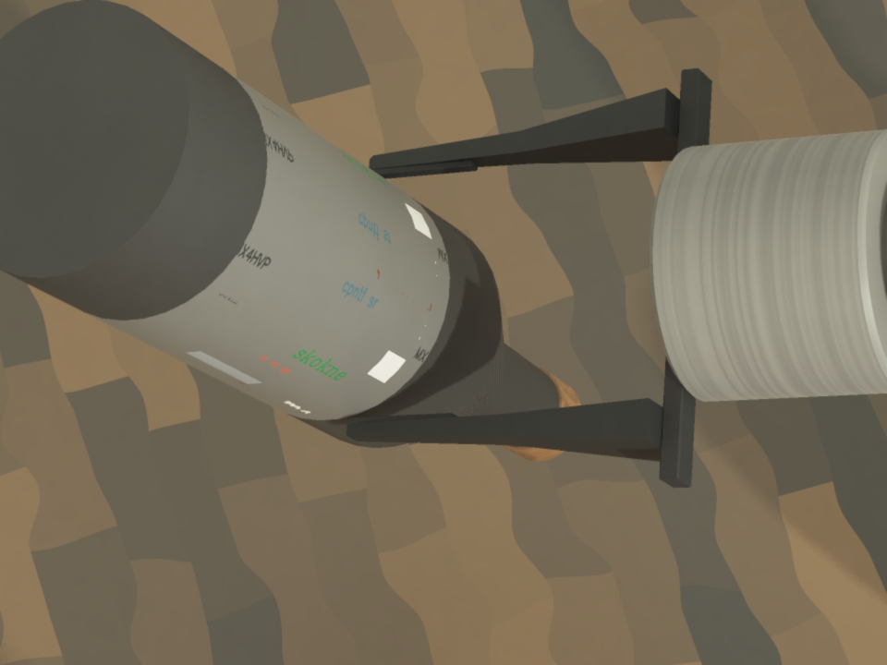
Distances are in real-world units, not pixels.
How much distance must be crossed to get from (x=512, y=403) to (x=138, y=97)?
0.820 ft

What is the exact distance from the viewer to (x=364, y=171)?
0.84 metres

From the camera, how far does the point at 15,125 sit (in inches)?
30.01

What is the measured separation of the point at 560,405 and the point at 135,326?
0.24 metres

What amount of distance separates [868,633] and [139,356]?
0.30m

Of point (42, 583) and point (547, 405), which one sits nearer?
point (547, 405)

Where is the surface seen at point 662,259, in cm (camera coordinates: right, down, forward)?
(6.0, -2.0, 79.7)

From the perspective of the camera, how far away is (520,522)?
43.34 inches

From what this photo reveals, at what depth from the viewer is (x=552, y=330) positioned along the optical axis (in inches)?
45.01

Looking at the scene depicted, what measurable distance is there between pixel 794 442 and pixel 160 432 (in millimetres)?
243

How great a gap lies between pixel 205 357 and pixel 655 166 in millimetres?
407

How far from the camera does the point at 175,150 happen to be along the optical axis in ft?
2.42

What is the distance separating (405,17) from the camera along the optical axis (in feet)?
4.00

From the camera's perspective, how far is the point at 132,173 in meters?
0.74

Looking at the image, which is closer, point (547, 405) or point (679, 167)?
point (679, 167)

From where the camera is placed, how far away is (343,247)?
809 millimetres

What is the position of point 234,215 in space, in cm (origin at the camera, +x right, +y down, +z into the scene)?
(-5.5, -3.1, 76.1)

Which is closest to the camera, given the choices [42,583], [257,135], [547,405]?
[257,135]

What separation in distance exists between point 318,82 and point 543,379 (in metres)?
0.27

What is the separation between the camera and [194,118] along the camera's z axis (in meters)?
0.74

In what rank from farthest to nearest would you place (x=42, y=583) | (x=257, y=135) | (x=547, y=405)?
(x=42, y=583) > (x=547, y=405) > (x=257, y=135)

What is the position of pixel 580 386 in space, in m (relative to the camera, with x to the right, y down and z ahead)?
(0.053, 0.021, 1.130)
